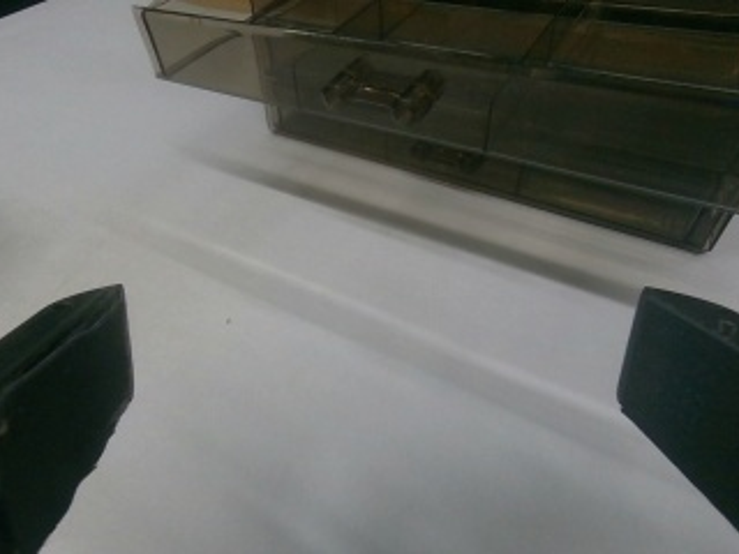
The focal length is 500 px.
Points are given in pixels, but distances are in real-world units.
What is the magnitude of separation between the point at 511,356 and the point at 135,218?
0.635 ft

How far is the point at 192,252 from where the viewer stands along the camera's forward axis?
23.1cm

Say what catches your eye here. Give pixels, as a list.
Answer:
- clear handle [384, 88]

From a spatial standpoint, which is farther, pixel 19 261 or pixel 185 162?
pixel 185 162

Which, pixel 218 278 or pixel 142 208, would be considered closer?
pixel 218 278

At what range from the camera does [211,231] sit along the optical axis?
9.52 inches

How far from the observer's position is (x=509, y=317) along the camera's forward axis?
0.202 meters

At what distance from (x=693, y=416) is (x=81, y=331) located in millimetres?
88

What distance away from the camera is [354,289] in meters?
0.213

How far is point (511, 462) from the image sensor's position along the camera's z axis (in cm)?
16.0

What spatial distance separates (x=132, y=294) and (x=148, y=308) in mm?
13

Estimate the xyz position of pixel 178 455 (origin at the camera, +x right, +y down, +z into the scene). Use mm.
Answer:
(-63, 59, 161)

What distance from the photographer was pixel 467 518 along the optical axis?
0.149 metres

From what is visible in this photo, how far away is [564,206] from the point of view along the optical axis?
0.241 m

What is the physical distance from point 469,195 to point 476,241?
0.035 metres

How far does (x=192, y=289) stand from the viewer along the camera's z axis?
0.214 metres

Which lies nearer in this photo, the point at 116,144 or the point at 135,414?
the point at 135,414

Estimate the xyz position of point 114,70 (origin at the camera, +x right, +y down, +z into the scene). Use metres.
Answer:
(-0.207, -0.168, 0.388)
